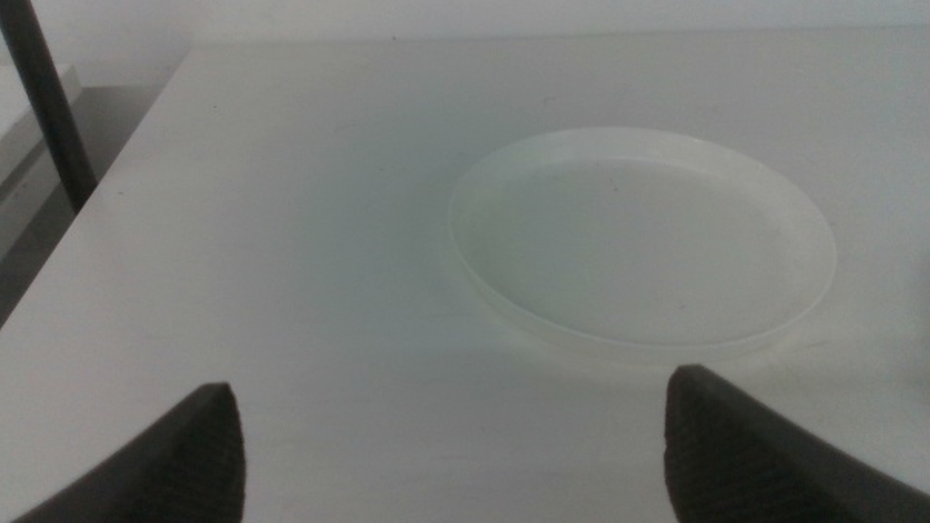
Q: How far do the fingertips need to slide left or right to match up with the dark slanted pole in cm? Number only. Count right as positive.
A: -22.2
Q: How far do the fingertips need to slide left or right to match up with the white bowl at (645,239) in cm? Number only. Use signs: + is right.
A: 10.7
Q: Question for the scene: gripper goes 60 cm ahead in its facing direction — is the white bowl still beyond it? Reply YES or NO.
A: NO
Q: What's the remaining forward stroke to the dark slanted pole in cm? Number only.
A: 29.0
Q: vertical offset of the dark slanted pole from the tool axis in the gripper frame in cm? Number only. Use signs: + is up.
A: 1.8
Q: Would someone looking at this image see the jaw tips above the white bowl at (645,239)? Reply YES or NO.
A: NO
